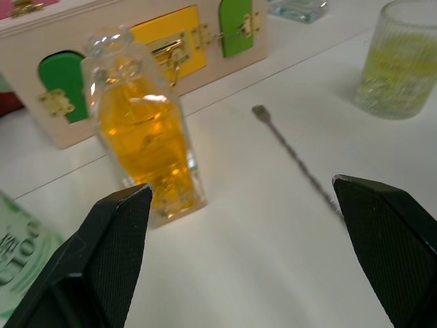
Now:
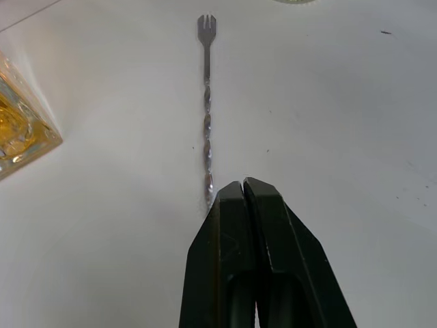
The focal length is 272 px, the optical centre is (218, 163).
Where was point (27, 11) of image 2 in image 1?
[187, 111]
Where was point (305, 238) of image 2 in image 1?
on the gripper
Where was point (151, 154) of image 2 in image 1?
[268, 226]
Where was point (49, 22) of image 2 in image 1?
[200, 119]
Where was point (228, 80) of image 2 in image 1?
[332, 176]
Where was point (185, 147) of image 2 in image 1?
[295, 224]
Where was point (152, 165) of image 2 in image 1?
[269, 234]
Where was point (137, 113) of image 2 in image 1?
[259, 192]
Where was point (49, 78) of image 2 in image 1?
[197, 158]
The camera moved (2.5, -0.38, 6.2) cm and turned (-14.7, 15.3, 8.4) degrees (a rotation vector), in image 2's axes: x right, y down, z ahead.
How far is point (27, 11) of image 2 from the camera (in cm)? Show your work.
Match in image 1: (187, 111)
Lens distortion: small
Corrected for the turn = (187, 111) rotated by (14.7, -15.3, -8.4) degrees = (88, 38)
Shift in x = 88 - 27 = 61 px
Pixels from centre = 88 - 218 = -130 px
Depth = (focal length · move right - pixels from centre · move ahead) / shift = (272 · 2.5 - (-130) · 6.2) / 61 = (680 - (-806)) / 61 = 1486 / 61 = 24.4 cm
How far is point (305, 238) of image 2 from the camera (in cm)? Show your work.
Match in image 1: it moves with the camera, so can't triangulate
Depth by eye ≈ 6.6 cm
